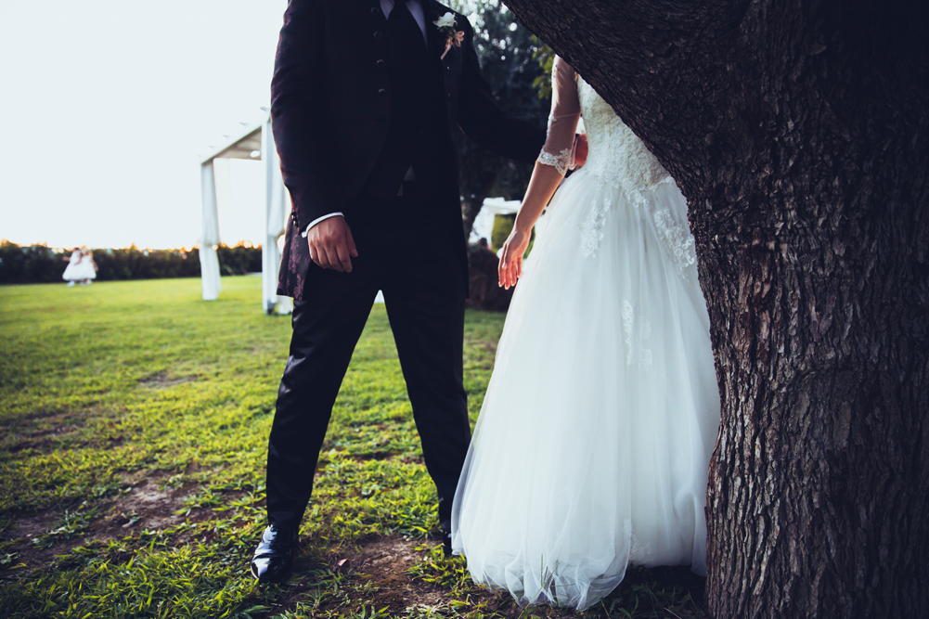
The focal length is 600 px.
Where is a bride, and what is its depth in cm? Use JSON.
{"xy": [593, 378], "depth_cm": 145.3}
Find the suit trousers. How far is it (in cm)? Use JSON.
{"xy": [336, 340], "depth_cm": 159.9}
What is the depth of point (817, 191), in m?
1.09
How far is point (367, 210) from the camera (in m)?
1.59
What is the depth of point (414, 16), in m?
1.64
